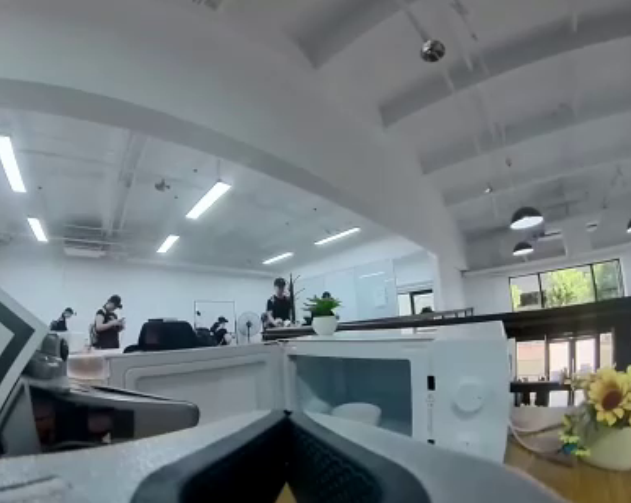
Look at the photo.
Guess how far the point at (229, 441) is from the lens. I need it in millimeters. 65 millimeters.
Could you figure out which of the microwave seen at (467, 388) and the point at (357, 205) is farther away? The point at (357, 205).
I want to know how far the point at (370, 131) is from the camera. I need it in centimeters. 293.4 centimeters.
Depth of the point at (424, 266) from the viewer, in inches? 182.5 inches.
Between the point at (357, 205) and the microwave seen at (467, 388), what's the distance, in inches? 91.2 inches.
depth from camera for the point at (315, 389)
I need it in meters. 0.581 meters.
